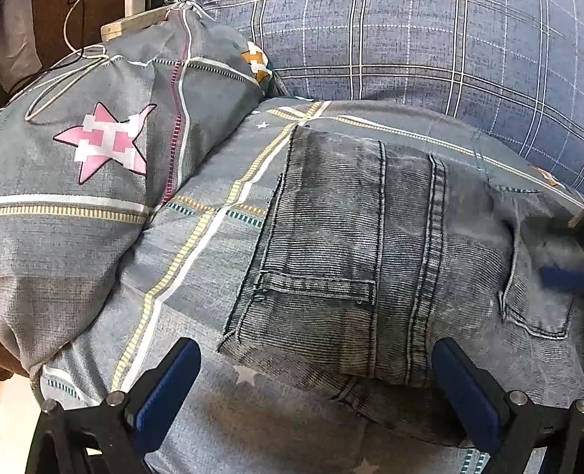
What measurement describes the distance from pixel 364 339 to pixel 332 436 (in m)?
0.061

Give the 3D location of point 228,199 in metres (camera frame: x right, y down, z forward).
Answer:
(-0.055, -0.033, 0.230)

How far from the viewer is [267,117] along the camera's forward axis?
34.6 centimetres

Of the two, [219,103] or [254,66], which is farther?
[254,66]

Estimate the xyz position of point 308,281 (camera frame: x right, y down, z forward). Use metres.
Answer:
(0.009, 0.024, 0.145)

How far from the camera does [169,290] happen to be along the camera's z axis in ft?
0.580

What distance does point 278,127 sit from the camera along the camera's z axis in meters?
0.324

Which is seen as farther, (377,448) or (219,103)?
(219,103)

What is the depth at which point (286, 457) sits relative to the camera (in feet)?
0.371

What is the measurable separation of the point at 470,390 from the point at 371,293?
7.6 centimetres

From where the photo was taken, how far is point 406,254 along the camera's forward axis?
0.468 ft

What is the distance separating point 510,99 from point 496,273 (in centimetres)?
37.3

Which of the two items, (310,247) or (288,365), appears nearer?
(288,365)

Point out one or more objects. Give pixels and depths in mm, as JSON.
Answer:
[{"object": "blue plaid duvet", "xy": [449, 44], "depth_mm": 284}, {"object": "pink star", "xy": [91, 156], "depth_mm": 174}, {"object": "bed sheet", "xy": [235, 436], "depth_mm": 120}]

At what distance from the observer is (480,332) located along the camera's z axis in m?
0.114

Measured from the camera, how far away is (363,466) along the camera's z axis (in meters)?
0.107

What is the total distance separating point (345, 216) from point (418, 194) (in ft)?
0.162

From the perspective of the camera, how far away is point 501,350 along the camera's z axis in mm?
107
